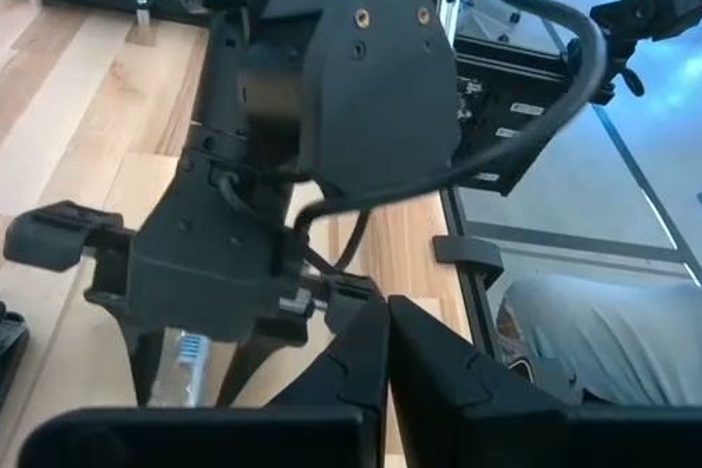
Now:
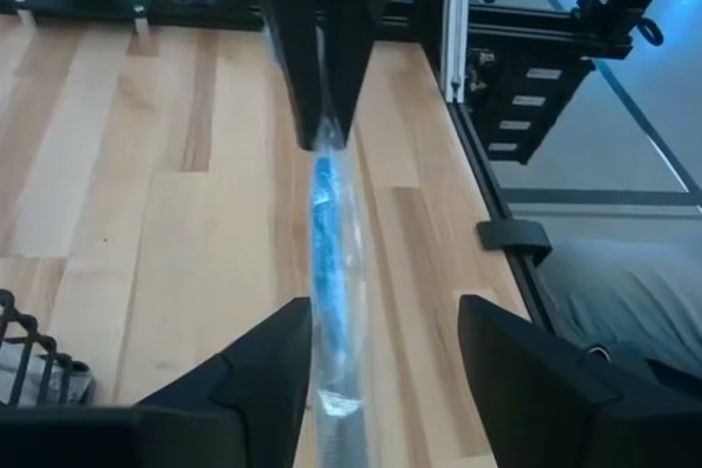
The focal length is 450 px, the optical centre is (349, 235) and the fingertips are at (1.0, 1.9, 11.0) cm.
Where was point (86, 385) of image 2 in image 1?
[18, 335]
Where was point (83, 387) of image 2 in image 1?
[14, 336]
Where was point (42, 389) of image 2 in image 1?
out of view
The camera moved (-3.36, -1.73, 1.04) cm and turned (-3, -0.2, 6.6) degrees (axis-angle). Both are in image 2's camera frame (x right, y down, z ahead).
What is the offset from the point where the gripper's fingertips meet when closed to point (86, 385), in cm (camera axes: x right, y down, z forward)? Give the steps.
Match in image 1: (18, 335)
Lens distortion: small
Corrected for the turn = (18, 335) rotated by (3, 0.2, -6.6) degrees = (37, 347)
Disparity in x = 37 - 86 = -49 px
Pixels from centre = 37 - 349 = -312 px
Depth = (focal length · move right - pixels from centre · move ahead) / disparity = (450 · (-3.36) - (-312) · 1.04) / (-49) = (-1512 - (-324.48)) / (-49) = -1187.52 / (-49) = 24.2 cm
Right of the camera ≈ -14.3 cm
Down from the camera ≈ 8.2 cm
Offset = (right, down, depth) - fingertips = (-14.3, 8.2, 24.2) - (1.0, 1.9, 11.0) = (-15.3, 6.3, 13.2) cm
Between the fingers? no
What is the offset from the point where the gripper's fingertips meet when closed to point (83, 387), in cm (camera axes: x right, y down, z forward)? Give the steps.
Match in image 1: (14, 336)
Lens distortion: small
Corrected for the turn = (14, 336) rotated by (3, 0.2, -6.6) degrees = (33, 348)
Disparity in x = 33 - 83 = -50 px
Pixels from centre = 33 - 349 = -316 px
Depth = (focal length · move right - pixels from centre · move ahead) / disparity = (450 · (-3.36) - (-316) · 1.04) / (-50) = (-1512 - (-328.64)) / (-50) = -1183.36 / (-50) = 23.7 cm
Right of the camera ≈ -14.2 cm
Down from the camera ≈ 8.1 cm
Offset = (right, down, depth) - fingertips = (-14.2, 8.1, 23.7) - (1.0, 1.9, 11.0) = (-15.2, 6.2, 12.7) cm
Between the fingers? no
